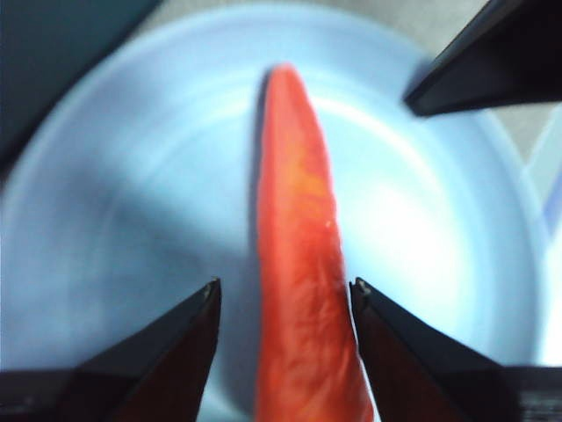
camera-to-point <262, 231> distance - 163 mm
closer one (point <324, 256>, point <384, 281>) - Point <324, 256>
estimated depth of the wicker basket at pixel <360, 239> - Not found
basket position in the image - No basket visible
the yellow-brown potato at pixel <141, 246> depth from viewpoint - Not visible
